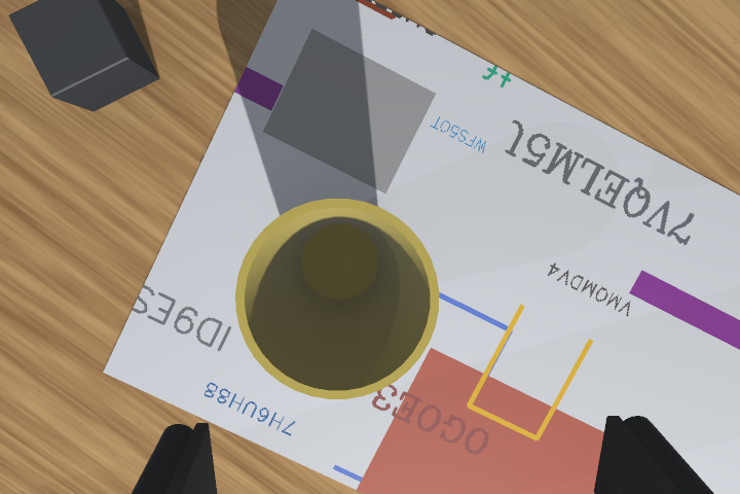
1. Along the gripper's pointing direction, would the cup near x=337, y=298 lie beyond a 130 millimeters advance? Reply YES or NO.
YES
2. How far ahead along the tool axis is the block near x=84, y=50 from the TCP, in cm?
16.2 centimeters
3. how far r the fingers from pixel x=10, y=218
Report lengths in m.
0.264 meters
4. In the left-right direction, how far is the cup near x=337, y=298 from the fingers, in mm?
17 millimeters to the left
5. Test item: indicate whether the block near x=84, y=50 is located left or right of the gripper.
Left
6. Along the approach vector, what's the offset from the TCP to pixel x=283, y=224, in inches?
3.1 inches
